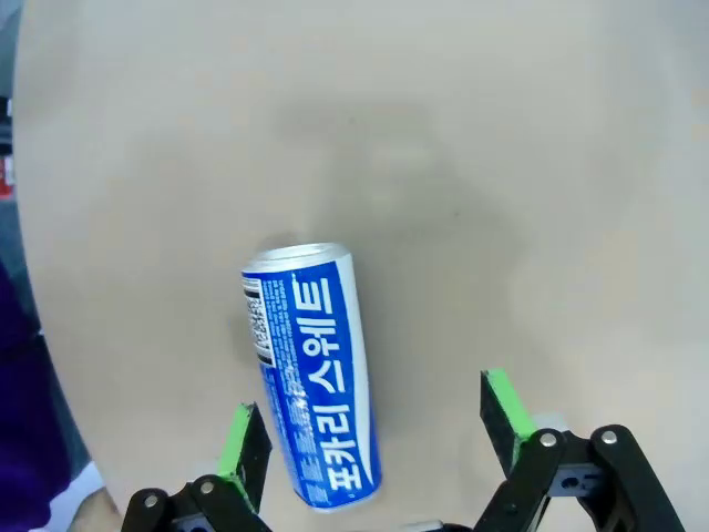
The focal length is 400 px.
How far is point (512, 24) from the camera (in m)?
0.170
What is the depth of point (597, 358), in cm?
21.4
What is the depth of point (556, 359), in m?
0.214
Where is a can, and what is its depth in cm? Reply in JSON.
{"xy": [309, 371], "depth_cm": 17.3}
